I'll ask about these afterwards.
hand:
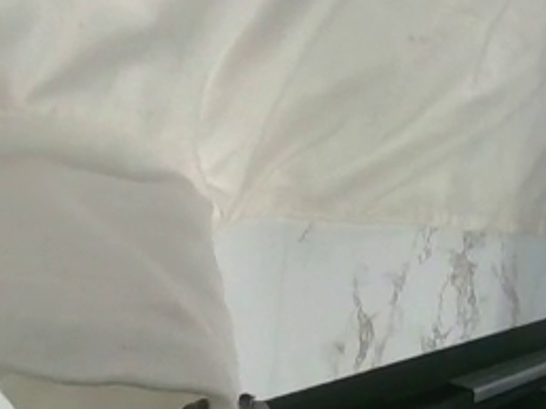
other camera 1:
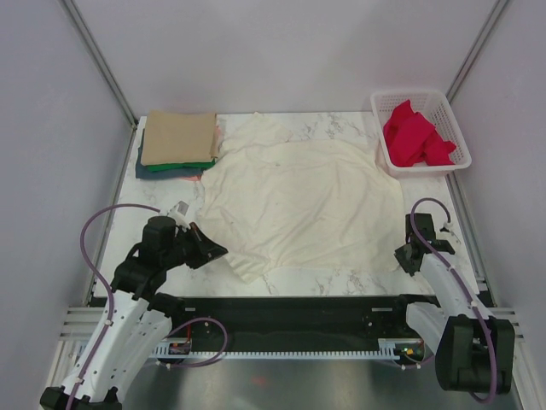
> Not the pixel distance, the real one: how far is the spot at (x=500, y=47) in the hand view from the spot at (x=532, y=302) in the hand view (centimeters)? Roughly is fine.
20
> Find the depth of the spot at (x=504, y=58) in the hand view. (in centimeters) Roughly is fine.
49
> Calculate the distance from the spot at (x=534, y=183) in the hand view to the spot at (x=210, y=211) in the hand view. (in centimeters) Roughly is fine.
30
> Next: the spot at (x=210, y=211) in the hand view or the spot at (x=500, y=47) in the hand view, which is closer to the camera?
spot at (x=210, y=211) in the hand view
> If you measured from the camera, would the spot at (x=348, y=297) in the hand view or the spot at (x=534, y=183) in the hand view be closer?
spot at (x=348, y=297) in the hand view
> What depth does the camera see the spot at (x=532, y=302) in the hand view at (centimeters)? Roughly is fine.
59
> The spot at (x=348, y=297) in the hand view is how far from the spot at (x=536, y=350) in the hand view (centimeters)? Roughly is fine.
27
